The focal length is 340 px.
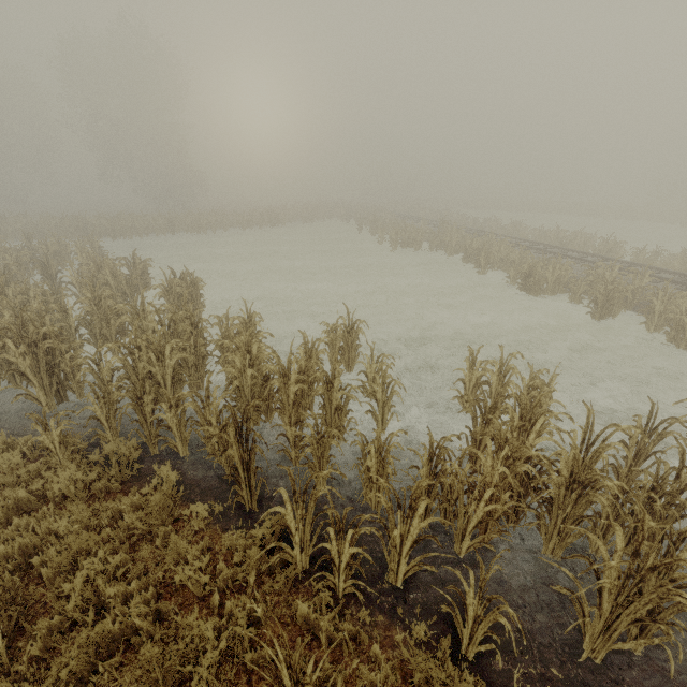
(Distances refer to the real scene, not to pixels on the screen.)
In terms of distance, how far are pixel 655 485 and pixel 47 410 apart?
10312 millimetres

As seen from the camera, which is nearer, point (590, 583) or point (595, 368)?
point (590, 583)

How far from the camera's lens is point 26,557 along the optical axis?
4.32 meters

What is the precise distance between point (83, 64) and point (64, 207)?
24663 millimetres

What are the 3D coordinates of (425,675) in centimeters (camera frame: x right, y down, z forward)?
(72, 293, 303)

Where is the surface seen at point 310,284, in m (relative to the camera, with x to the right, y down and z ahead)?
(-1.62, -2.89, 16.97)

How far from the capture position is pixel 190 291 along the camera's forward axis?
38.3ft

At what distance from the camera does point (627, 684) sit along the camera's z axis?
3330mm

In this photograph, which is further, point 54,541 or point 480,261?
point 480,261

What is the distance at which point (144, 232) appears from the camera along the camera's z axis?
94.2 feet

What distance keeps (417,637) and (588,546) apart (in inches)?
108

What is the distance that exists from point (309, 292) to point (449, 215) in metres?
25.4

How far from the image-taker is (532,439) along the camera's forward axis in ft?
15.1

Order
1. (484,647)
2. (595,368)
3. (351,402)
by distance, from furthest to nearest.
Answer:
(595,368), (351,402), (484,647)

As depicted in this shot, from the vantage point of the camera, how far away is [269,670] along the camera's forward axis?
133 inches

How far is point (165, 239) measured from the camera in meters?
28.1

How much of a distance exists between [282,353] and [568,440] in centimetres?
714

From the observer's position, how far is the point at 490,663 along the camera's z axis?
346 centimetres

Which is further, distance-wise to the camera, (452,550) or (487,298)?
(487,298)

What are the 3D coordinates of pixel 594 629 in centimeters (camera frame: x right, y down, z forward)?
(250, 285, 342)

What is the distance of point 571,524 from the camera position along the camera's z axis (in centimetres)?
415

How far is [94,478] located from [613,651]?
695 centimetres

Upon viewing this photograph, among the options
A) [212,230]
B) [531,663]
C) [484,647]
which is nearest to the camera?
[484,647]
